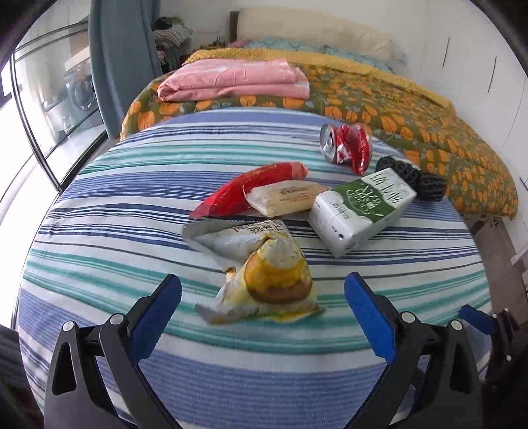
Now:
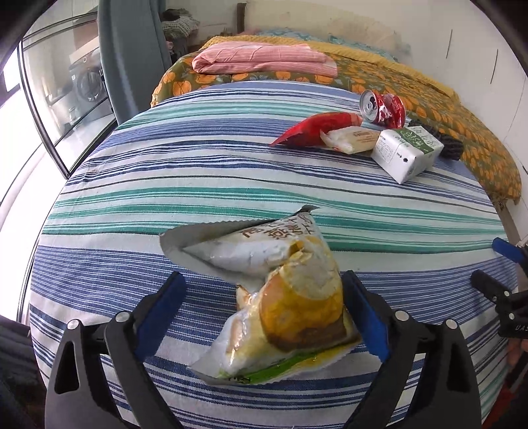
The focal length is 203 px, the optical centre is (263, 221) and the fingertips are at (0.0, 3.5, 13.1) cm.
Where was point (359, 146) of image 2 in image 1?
[286, 207]
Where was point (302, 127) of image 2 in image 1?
[221, 193]
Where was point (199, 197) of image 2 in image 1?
[121, 275]
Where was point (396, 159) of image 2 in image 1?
[331, 233]
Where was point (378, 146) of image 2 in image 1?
[314, 211]
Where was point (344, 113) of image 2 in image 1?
[283, 165]
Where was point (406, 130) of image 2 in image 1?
[358, 185]
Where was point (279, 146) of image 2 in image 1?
[197, 217]
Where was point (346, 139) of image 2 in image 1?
[267, 199]
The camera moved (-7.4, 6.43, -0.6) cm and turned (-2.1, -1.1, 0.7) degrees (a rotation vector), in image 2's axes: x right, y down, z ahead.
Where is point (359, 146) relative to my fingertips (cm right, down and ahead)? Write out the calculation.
Match in image 1: (286, 207)
Lens distortion: too large to triangulate
Estimated depth ~ 17.2 cm
Right of the camera ~ 9.5 cm
Down from the camera ~ -7.3 cm
From the fingertips = (right, down, depth) - fingertips = (9.5, -7.3, 17.2) - (0.0, 3.5, 13.1) = (9.5, -10.8, 4.1) cm
Between the fingers? no
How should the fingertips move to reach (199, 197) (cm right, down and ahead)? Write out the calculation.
Match in image 1: (121, 275)
Lens distortion: too large to triangulate
Estimated depth ~ 15.6 cm
Right of the camera ~ -5.1 cm
Down from the camera ~ -1.9 cm
From the fingertips = (right, down, depth) - fingertips = (-5.1, -1.9, 15.6) - (0.0, 3.5, 13.1) = (-5.1, -5.4, 2.5) cm
Between the fingers? no
